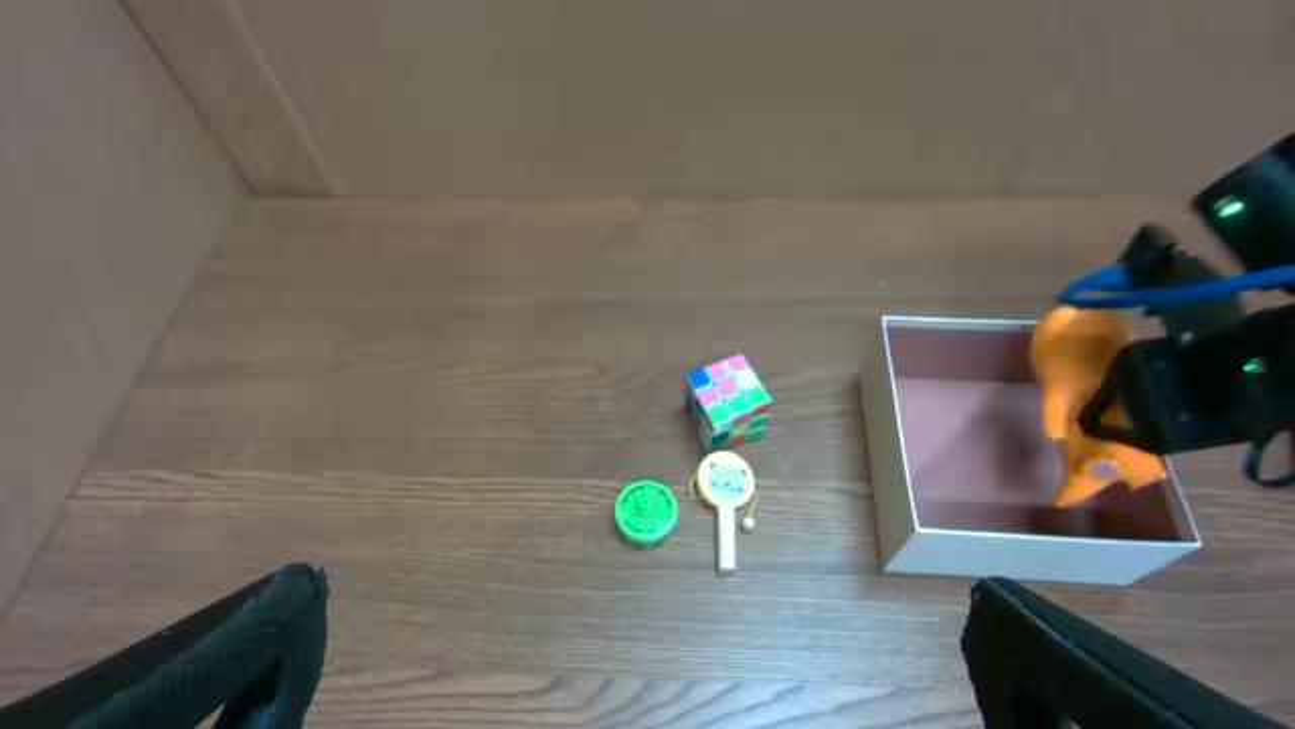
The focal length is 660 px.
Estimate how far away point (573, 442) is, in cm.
60.5
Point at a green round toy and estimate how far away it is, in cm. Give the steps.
Pixel: (644, 503)
Endpoints: (623, 490), (669, 535)
Size in the image = √((669 − 623)² + (535 − 490)²) = 64 px
Real size ≈ 5.4 cm
Distance from the camera = focal length × real size ÷ size in the image = 660 × 5.4 ÷ 64 = 55.7 cm
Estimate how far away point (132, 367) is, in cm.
65.5
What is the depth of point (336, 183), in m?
0.80
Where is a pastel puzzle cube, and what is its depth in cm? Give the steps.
Pixel: (731, 401)
Endpoints: (714, 363), (745, 442)
Size in the image = √((745 − 714)² + (442 − 363)²) = 85 px
Real size ≈ 7.5 cm
Distance from the camera = focal length × real size ÷ size in the image = 660 × 7.5 ÷ 85 = 58.2 cm
